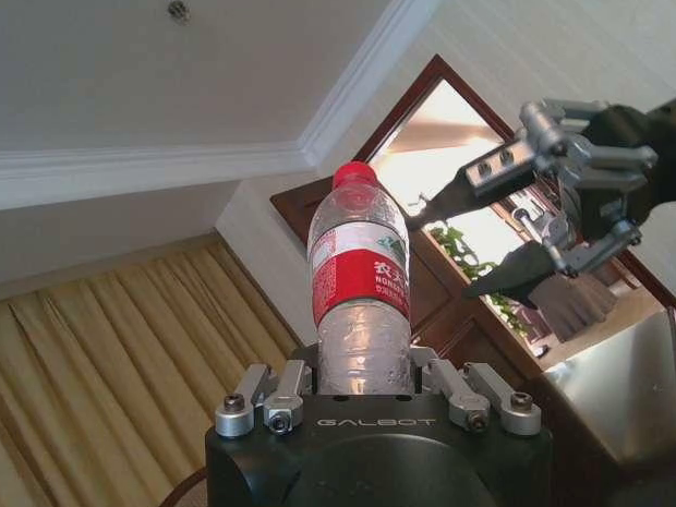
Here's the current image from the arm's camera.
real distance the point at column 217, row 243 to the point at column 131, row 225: 41 inches
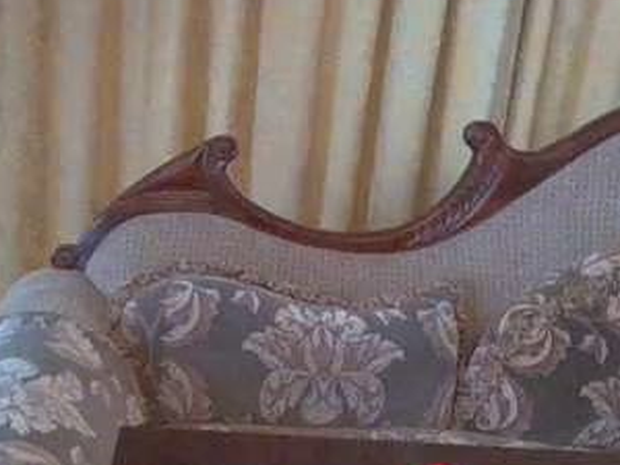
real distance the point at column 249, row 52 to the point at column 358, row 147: 16 inches
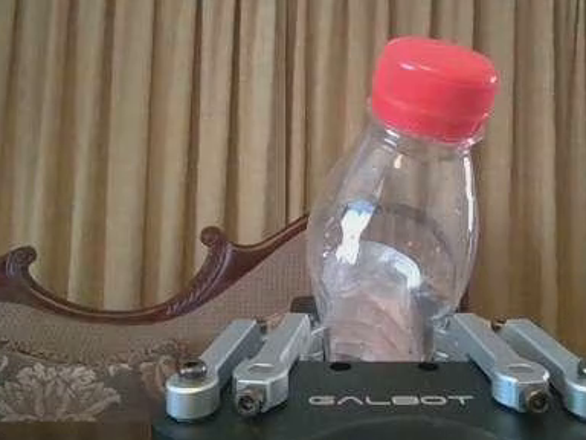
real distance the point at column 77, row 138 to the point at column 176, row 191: 17 inches
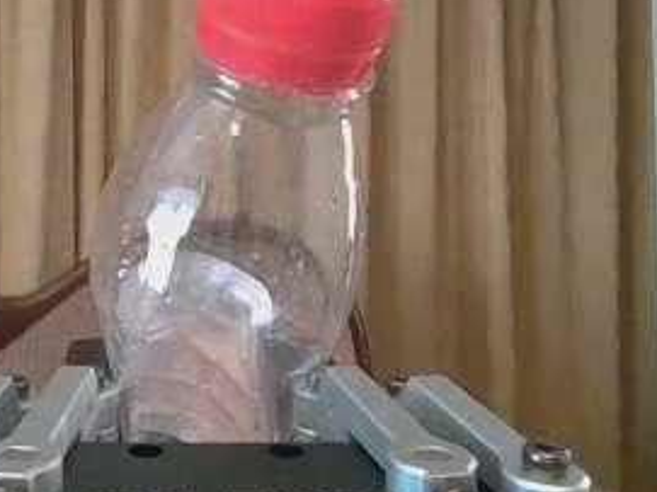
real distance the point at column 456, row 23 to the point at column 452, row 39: 2 inches
